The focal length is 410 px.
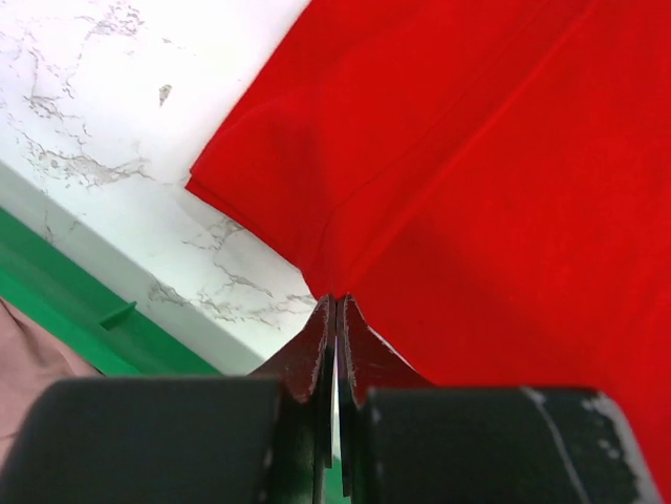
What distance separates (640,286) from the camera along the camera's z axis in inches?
8.62

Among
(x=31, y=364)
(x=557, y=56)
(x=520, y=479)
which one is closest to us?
(x=520, y=479)

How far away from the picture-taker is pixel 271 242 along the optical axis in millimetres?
229

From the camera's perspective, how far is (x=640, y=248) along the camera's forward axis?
0.711 ft

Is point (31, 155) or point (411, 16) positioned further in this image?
point (31, 155)

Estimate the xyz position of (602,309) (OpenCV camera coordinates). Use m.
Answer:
(0.142, 0.030, 0.222)

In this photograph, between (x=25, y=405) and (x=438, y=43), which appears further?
(x=25, y=405)

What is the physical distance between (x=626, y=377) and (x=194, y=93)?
0.283 m

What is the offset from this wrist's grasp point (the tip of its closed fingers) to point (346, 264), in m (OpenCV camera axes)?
(0.004, -0.013, 0.073)

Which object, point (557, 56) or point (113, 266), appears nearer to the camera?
point (557, 56)

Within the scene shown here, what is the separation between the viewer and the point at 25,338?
0.229 meters

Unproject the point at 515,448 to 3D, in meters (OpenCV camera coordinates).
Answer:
(0.013, 0.015, 0.030)

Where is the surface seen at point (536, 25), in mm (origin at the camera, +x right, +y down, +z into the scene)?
(98, -115, 205)

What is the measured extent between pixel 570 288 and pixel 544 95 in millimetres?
103

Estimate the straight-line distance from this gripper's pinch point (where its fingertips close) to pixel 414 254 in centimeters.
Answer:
8.6

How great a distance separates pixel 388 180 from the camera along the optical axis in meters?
0.219

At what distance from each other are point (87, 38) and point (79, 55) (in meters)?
0.010

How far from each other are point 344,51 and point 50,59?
0.162 meters

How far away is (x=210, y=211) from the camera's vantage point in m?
0.231

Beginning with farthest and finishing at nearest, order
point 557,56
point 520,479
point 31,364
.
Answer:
point 31,364 → point 557,56 → point 520,479

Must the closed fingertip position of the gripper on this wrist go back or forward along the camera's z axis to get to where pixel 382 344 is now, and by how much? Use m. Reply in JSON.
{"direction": "back", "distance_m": 0.051}

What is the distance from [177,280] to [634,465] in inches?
9.44

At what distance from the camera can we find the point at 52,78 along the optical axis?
22.6cm

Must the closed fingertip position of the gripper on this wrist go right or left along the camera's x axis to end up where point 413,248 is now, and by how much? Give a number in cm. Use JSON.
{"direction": "right", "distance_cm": 4.1}

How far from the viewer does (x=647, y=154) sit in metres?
0.209

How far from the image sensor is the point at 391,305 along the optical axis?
227 mm

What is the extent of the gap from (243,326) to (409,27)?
18.5 cm
